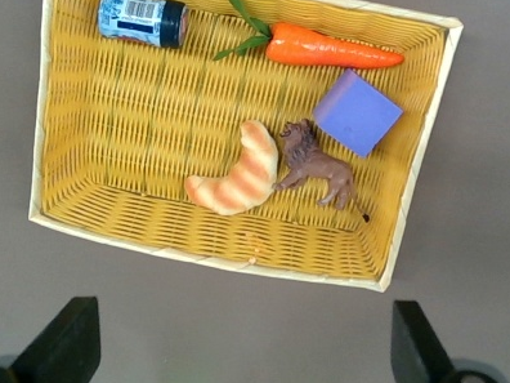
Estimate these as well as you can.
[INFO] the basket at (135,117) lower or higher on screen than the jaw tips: Higher
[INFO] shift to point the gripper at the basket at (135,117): Left: 15.0 centimeters, up: 2.7 centimeters
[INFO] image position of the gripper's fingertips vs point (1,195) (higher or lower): Lower
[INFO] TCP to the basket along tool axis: 39.7 centimeters
